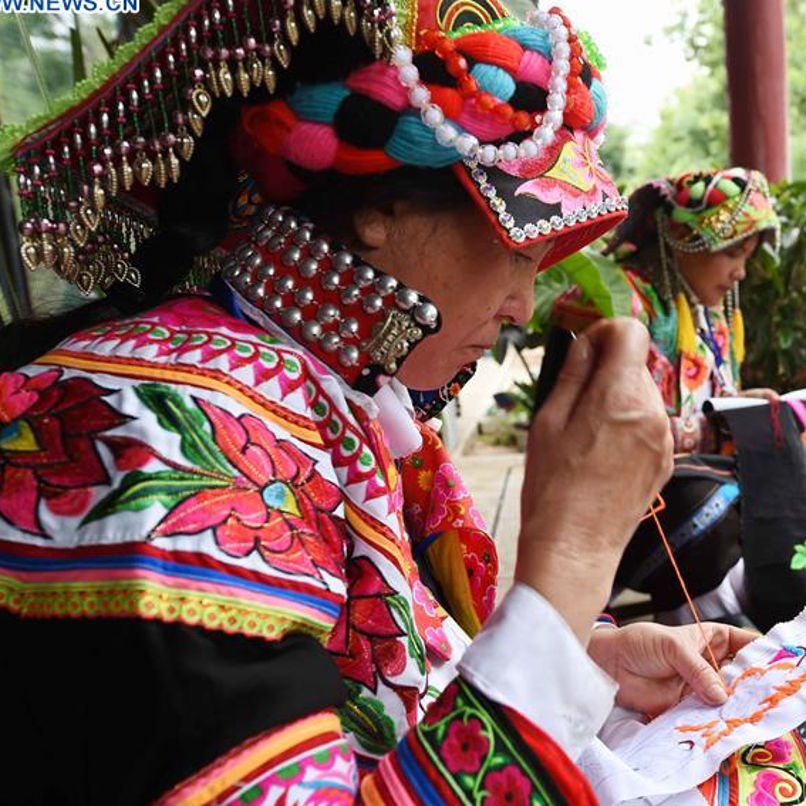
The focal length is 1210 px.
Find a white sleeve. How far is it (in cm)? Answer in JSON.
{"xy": [540, 670], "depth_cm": 75.3}
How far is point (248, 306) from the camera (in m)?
0.89
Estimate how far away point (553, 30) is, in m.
0.89
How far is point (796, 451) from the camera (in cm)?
190.0
